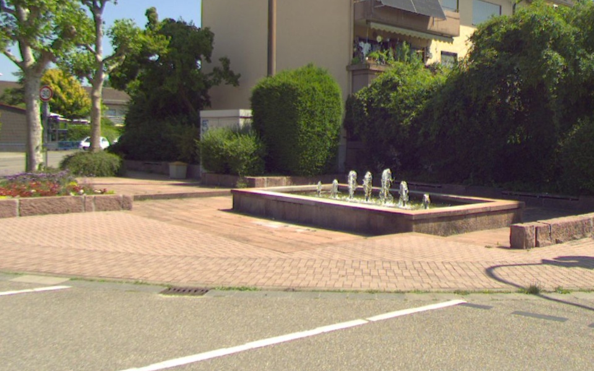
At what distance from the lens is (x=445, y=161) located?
58.0 ft

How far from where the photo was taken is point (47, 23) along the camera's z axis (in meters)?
16.7

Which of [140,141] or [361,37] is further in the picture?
[140,141]

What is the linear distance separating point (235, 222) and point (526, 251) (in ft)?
20.5

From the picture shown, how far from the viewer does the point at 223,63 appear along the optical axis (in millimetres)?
28696

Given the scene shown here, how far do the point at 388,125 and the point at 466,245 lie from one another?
10.9m

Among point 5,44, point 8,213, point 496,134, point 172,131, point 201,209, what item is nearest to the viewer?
point 8,213

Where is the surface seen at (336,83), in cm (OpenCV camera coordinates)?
(133, -330, 2031)

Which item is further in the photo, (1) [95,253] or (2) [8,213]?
(2) [8,213]

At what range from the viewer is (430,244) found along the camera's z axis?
9055 millimetres

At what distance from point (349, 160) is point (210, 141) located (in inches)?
231

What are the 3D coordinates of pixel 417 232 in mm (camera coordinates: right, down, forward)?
(2045, 770, 10310)

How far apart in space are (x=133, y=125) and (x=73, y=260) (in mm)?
26173

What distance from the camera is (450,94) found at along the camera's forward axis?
17.0 m

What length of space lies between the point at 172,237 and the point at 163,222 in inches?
64.6

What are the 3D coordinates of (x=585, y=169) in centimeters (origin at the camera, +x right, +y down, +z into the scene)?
(683, -35, 1399)

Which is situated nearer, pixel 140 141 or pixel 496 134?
pixel 496 134

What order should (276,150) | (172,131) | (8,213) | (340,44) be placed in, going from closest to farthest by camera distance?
(8,213) < (276,150) < (340,44) < (172,131)

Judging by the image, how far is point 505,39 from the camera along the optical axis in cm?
1565

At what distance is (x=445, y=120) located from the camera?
17.3m

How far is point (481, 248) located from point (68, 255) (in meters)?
5.76

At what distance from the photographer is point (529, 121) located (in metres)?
16.7

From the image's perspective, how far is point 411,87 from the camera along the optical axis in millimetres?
18892
